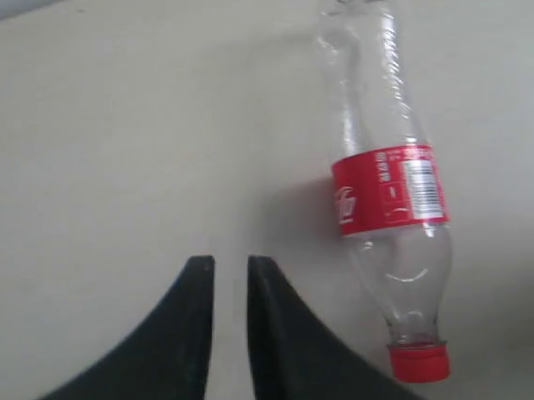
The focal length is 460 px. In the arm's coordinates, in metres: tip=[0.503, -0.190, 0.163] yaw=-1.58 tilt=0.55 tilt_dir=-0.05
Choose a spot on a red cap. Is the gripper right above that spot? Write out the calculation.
Red cap: pixel (426, 364)
Going straight down, the gripper lands at: (225, 269)
Error right in the image: about 0.107 m
Error up in the image: about -0.048 m
Image right, in the arm's axes = (cos(yaw), sin(yaw)) = (cos(-1.58), sin(-1.58)) = (-0.009, -1.000)
Image up, in the arm's axes = (-sin(yaw), cos(yaw)) = (1.000, -0.009)
Move = error right * image right + error up * image up = 0.107 * (-0.009, -1.000) + (-0.048) * (1.000, -0.009) = (-0.049, -0.107) m
New position = tip + move = (0.503, -0.190) + (-0.049, -0.107) = (0.454, -0.297) m
Distance to move = sqrt((-0.049)^2 + (-0.107)^2) = 0.118 m
Lined up (within 0.02 m)? 0.118 >= 0.02, so no
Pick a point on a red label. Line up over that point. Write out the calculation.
Red label: pixel (388, 187)
Going straight down, the gripper lands at: (225, 269)
Error right in the image: about 0.091 m
Error up in the image: about 0.047 m
Image right, in the arm's axes = (cos(yaw), sin(yaw)) = (cos(-1.58), sin(-1.58)) = (-0.009, -1.000)
Image up, in the arm's axes = (-sin(yaw), cos(yaw)) = (1.000, -0.009)
Move = error right * image right + error up * image up = 0.091 * (-0.009, -1.000) + 0.047 * (1.000, -0.009) = (0.046, -0.091) m
New position = tip + move = (0.503, -0.190) + (0.046, -0.091) = (0.549, -0.281) m
Distance to move = sqrt(0.046^2 + (-0.091)^2) = 0.102 m
Lined up before moving (within 0.02 m)? 0.102 >= 0.02, so no
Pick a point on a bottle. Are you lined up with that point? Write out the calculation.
Bottle: pixel (393, 214)
Going straight down, the gripper lands at: (225, 269)
Error right in the image: about 0.091 m
Error up in the image: about 0.032 m
Image right, in the arm's axes = (cos(yaw), sin(yaw)) = (cos(-1.58), sin(-1.58)) = (-0.009, -1.000)
Image up, in the arm's axes = (-sin(yaw), cos(yaw)) = (1.000, -0.009)
Move = error right * image right + error up * image up = 0.091 * (-0.009, -1.000) + 0.032 * (1.000, -0.009) = (0.031, -0.091) m
New position = tip + move = (0.503, -0.190) + (0.031, -0.091) = (0.534, -0.281) m
Distance to move = sqrt(0.031^2 + (-0.091)^2) = 0.096 m
Lined up (within 0.02 m)? 0.096 >= 0.02, so no
